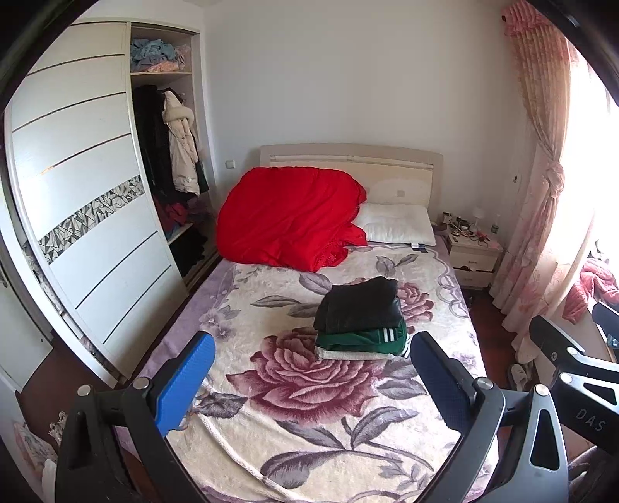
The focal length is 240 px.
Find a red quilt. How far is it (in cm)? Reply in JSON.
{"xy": [288, 220], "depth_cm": 136.8}
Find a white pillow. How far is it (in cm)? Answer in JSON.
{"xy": [398, 228], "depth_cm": 145.2}
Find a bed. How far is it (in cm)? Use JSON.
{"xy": [270, 444], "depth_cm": 52.9}
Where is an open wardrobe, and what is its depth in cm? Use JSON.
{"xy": [170, 174], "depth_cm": 209.6}
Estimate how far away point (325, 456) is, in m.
0.50
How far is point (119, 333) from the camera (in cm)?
121.1
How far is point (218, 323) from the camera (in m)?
0.94
